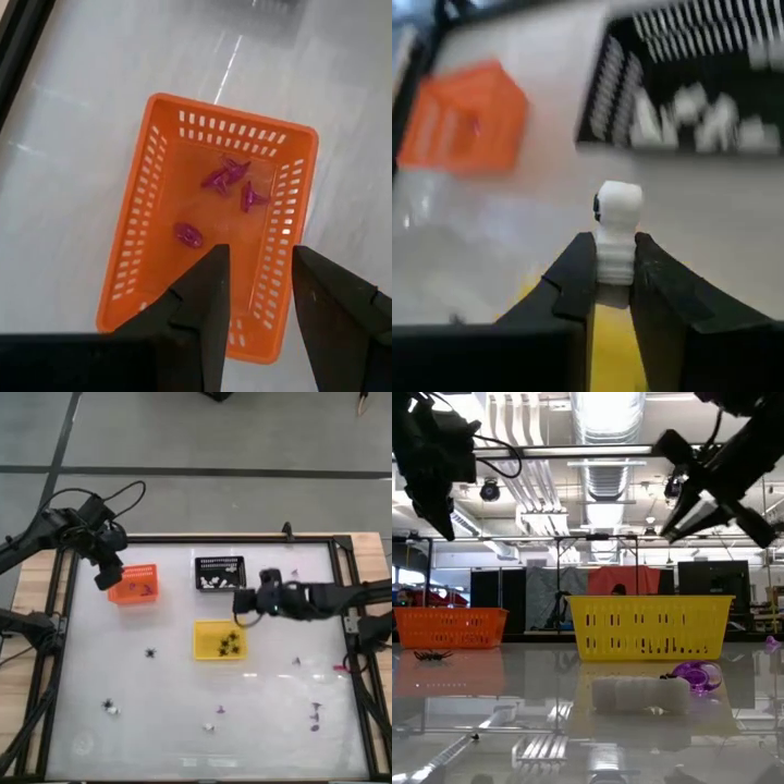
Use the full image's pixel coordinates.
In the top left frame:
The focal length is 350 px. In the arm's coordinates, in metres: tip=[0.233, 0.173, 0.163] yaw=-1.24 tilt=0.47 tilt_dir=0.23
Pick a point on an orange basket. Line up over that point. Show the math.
Orange basket: pixel (217, 218)
Going straight down, the gripper lands at: (234, 250)
Error right in the image ≈ -0.013 m
Error up in the image ≈ 0.024 m
Image right, in the arm's axes = (cos(yaw), sin(yaw)) = (cos(-1.24), sin(-1.24)) = (0.325, -0.946)
Image up, in the arm's axes = (-sin(yaw), cos(yaw)) = (0.946, 0.325)
Move = error right × image right + error up × image up = -0.013 × (0.325, -0.946) + 0.024 × (0.946, 0.325) = (0.018, 0.020) m
New position = tip + move = (0.233, 0.173) + (0.018, 0.020) = (0.251, 0.193) m
Length of the move = √(0.018² + 0.020²) = 0.027 m
Lined up before moving (within 0.02 m)? 0.027 ≥ 0.02, so no
